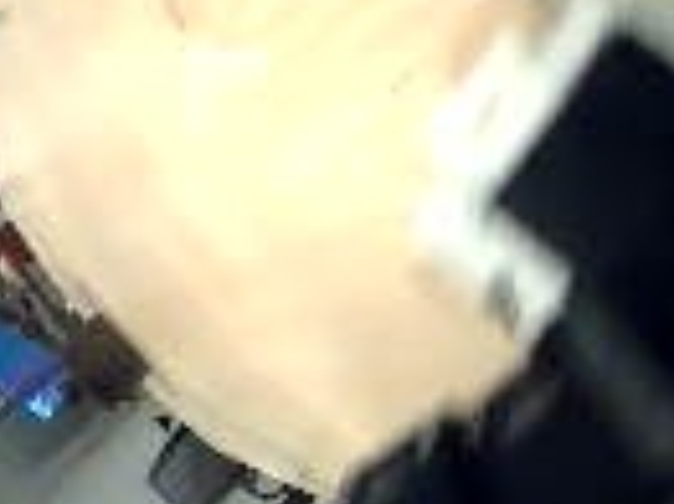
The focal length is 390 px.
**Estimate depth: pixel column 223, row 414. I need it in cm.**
45.3 centimetres

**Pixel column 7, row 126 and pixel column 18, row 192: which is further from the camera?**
pixel column 18, row 192

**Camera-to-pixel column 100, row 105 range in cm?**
15.0 centimetres

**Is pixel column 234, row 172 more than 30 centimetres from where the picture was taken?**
no

